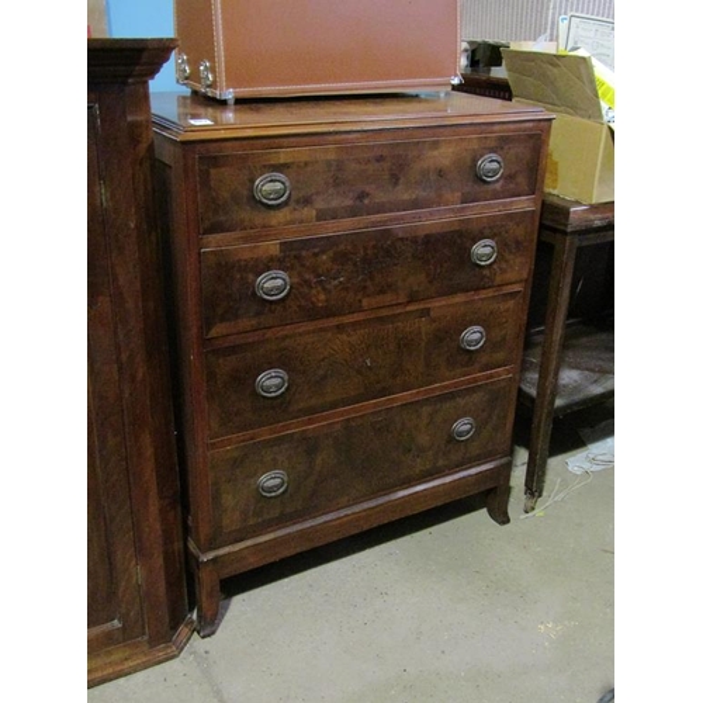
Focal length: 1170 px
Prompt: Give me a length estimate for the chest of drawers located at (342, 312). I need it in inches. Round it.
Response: Approx. 44 inches

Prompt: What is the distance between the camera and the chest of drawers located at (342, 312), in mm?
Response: Approx. 2297 millimeters

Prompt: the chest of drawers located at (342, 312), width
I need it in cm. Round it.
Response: Approx. 70 centimeters

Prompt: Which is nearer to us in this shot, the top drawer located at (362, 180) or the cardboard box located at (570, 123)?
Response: The top drawer

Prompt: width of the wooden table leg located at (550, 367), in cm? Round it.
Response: Approx. 4 centimeters

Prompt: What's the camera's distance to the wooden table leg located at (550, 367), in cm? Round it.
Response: Approx. 271 centimeters

